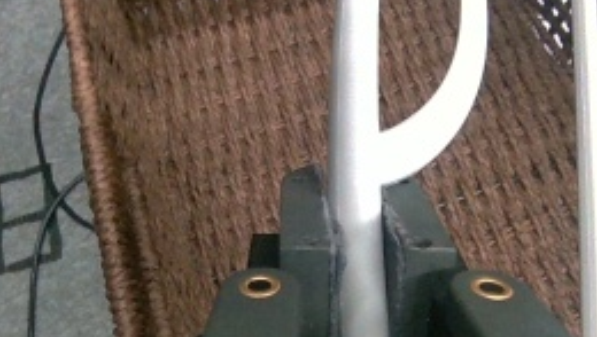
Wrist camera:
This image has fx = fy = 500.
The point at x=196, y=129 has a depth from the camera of 11 in.
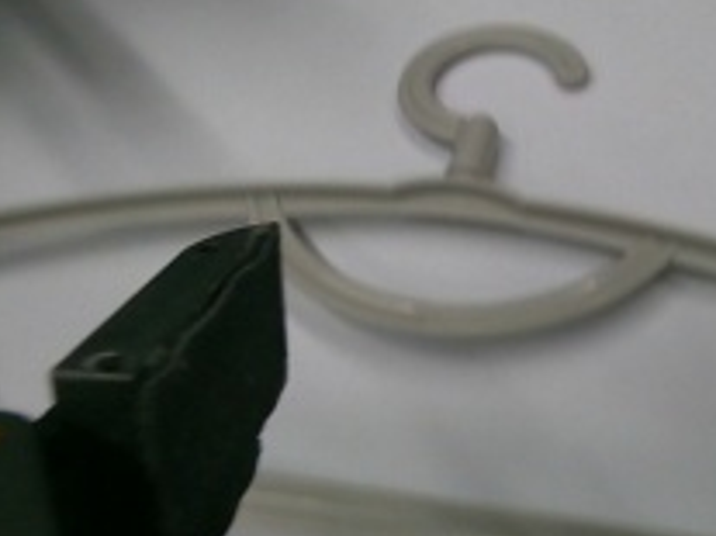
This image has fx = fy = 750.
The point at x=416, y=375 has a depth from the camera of 8 in.
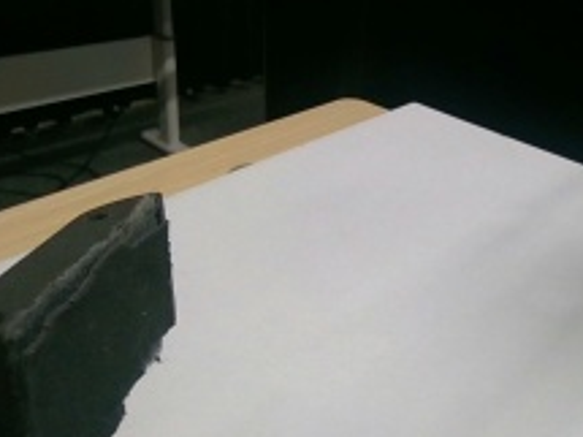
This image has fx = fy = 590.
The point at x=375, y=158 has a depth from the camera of 23 in.
